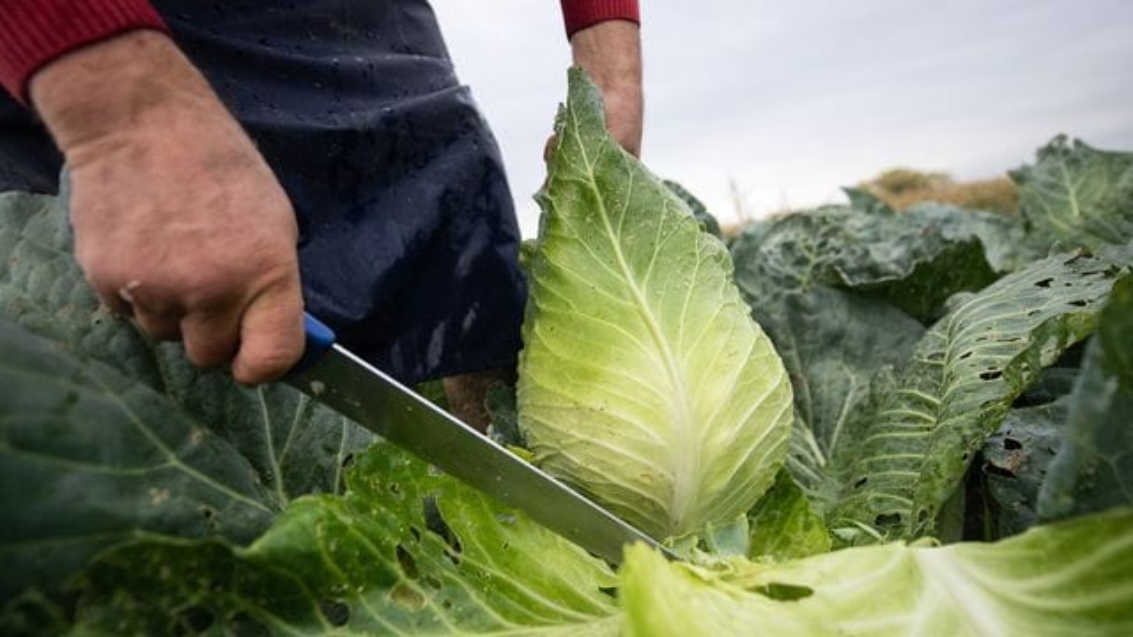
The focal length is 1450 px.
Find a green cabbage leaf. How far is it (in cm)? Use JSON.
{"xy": [641, 345], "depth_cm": 82.0}
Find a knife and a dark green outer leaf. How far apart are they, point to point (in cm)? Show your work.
Knife: at (455, 445), depth ≈ 70.9 cm
Dark green outer leaf: at (958, 393), depth ≈ 83.7 cm
Gap in the image plane ≈ 28.2 cm
Depth gap = 83.7 − 70.9 = 12.8 cm
Straight-line distance = √(gap in the image plane² + depth gap²) = √(28.2² + 12.8²) = 31.0 cm
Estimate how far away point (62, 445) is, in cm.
61.8
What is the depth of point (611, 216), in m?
0.843
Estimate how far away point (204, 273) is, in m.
0.640
